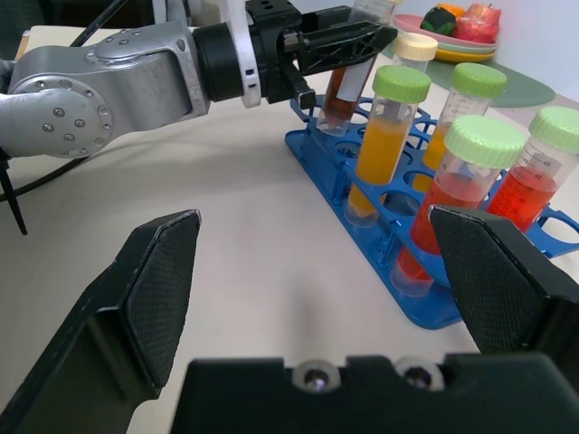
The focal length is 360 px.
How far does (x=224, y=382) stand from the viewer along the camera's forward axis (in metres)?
0.05

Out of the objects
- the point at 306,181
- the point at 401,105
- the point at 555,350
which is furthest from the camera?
the point at 306,181

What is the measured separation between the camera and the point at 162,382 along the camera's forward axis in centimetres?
7.2

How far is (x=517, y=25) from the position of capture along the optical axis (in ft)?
2.00

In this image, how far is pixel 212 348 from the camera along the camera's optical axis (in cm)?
19.2

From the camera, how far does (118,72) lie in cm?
20.0

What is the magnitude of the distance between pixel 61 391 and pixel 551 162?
0.740ft

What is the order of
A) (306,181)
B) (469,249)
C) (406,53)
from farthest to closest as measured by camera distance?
(306,181), (406,53), (469,249)

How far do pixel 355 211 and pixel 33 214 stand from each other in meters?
0.23

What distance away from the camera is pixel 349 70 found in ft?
0.84

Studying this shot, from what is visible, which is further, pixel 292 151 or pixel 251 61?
pixel 292 151

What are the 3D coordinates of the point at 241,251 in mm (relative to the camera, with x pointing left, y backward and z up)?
(31, -245, -24)

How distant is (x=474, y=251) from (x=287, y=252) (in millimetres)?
175

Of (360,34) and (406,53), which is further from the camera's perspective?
(406,53)

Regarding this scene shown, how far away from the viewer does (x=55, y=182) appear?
28.0cm

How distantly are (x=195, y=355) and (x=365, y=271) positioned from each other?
0.12m

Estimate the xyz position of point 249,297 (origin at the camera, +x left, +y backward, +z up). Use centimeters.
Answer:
(2.2, -21.9, -4.9)

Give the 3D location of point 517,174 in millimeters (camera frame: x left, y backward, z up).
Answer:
(-133, -204, 24)

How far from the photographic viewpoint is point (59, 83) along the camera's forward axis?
0.19 m

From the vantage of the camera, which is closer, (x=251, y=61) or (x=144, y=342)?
(x=144, y=342)

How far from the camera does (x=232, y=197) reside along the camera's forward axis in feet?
0.95

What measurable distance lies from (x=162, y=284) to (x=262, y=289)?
0.15 meters

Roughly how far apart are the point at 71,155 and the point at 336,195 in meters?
0.19
